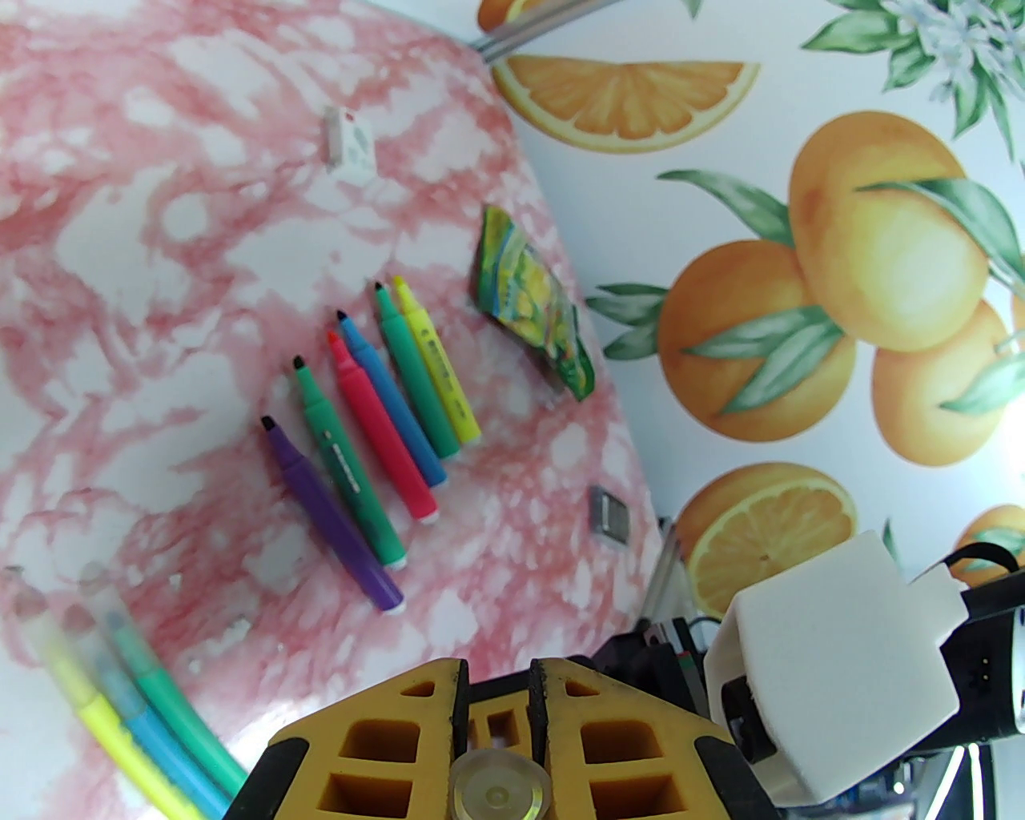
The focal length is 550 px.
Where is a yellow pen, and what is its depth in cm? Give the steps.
Location: (450, 391)
Edge pixels: (398, 276), (472, 440)
Size in pixels = √((472 - 398)² + (440 - 276)²) = 180 px
Actual size ≈ 11.7 cm
Distance = focal length · actual size / size in pixels = 550 · 11.7 / 180 = 35.8 cm
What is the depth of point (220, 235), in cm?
23.7
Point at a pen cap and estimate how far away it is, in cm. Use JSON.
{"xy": [101, 596], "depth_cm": 15.2}
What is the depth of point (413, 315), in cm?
33.7
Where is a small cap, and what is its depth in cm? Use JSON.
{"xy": [492, 784], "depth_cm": 5.6}
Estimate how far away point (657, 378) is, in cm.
70.3
